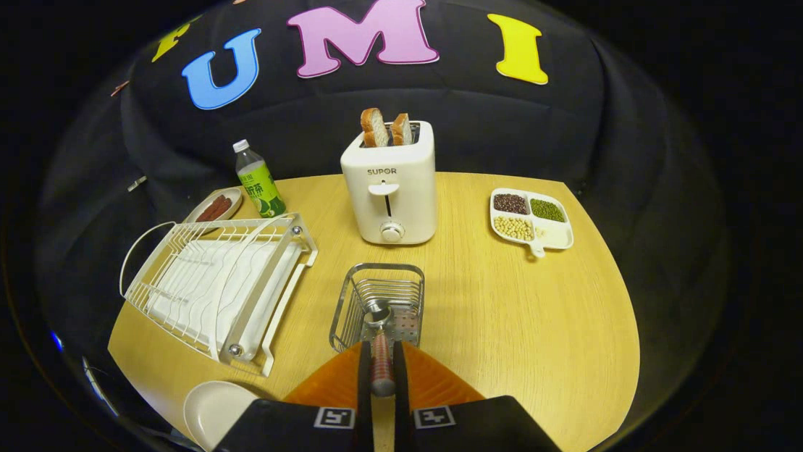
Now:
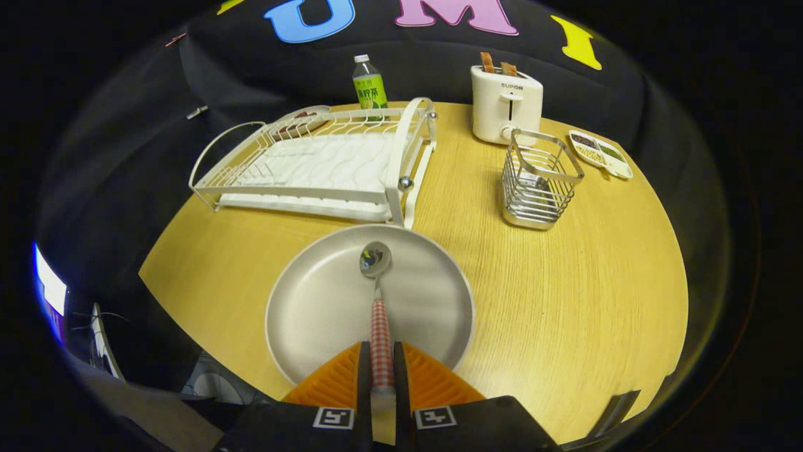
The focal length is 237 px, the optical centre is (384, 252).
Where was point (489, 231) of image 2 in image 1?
hidden
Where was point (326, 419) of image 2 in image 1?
on the gripper
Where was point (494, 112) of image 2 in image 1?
[370, 209]
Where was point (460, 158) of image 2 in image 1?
[332, 274]
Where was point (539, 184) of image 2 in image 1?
[407, 316]
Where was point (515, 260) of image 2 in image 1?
hidden
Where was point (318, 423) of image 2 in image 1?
on the gripper
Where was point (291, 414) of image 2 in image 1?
on the gripper
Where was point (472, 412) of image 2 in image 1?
on the gripper
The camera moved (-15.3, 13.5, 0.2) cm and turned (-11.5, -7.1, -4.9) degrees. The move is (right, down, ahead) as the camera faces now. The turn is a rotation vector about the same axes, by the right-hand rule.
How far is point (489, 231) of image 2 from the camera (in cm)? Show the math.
Same point in image 1: hidden, so can't triangulate
Estimated depth ~ 25.0 cm
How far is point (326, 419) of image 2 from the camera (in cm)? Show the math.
Same point in image 1: it moves with the camera, so can't triangulate
Estimated depth ~ 6.1 cm
